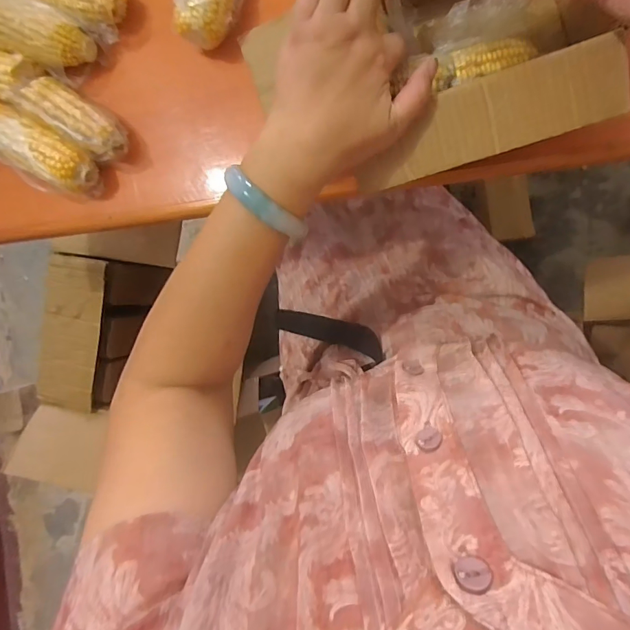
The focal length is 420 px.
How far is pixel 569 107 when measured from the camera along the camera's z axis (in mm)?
288

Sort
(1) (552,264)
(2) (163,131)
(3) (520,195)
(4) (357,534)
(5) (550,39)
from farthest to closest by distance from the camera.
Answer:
(1) (552,264), (3) (520,195), (2) (163,131), (5) (550,39), (4) (357,534)

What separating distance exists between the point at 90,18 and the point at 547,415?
1.673ft

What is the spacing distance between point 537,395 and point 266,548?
15.7 centimetres

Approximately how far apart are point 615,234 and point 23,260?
1.699m

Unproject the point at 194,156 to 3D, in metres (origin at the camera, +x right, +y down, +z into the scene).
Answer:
(-0.123, -0.167, 0.430)

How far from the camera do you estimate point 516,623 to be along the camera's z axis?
140 mm

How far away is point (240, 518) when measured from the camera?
227mm

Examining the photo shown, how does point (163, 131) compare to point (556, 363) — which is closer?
point (556, 363)

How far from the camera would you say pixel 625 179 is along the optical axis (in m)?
0.957

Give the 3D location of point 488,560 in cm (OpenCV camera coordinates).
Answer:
(6.6, 9.1, 15.8)

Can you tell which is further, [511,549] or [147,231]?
[147,231]

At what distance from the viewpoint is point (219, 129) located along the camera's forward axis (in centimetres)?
42.1

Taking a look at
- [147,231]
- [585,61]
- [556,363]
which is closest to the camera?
[556,363]

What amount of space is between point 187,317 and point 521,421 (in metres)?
0.214

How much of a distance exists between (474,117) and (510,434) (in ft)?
0.757

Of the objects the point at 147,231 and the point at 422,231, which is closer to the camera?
the point at 422,231

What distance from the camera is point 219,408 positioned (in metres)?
0.313

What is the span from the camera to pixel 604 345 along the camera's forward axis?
0.791m

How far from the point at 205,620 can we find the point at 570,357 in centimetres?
23.6

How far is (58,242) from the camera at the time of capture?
28.44 inches

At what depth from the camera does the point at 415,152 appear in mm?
314

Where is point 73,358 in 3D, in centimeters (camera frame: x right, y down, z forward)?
(-41.0, 7.0, 74.5)
